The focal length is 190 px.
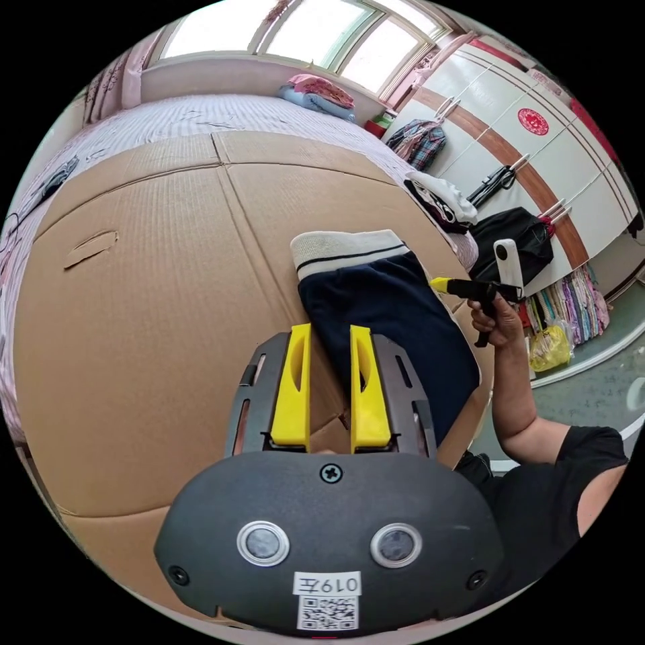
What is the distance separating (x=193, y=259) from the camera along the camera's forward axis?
228 mm

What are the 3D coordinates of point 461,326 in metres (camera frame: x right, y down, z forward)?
(0.403, -0.002, 0.475)

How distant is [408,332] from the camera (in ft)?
1.025

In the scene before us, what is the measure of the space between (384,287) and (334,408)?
207 mm

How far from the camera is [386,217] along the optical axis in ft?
1.668

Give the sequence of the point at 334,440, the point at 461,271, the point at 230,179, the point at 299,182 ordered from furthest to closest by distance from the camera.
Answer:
the point at 461,271
the point at 299,182
the point at 230,179
the point at 334,440

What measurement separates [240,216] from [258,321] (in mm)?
209

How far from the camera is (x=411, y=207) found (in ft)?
2.172

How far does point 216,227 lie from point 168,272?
0.370 ft

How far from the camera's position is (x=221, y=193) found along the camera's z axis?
289 millimetres

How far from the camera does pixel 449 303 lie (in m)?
0.486

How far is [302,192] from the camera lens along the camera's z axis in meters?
0.384

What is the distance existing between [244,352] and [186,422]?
0.111 m

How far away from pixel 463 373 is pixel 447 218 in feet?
2.678

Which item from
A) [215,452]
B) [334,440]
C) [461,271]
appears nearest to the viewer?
[215,452]

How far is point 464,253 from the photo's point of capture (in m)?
0.871

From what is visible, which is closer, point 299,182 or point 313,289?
point 313,289

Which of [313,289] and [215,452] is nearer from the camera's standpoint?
[215,452]

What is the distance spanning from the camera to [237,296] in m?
0.240

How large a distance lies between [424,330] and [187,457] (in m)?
0.413

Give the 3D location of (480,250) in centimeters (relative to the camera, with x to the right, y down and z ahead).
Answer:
(166.1, -81.7, 151.8)

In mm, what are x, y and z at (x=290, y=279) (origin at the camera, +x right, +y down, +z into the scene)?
(-54, -73, 284)

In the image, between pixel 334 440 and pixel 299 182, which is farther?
pixel 299 182
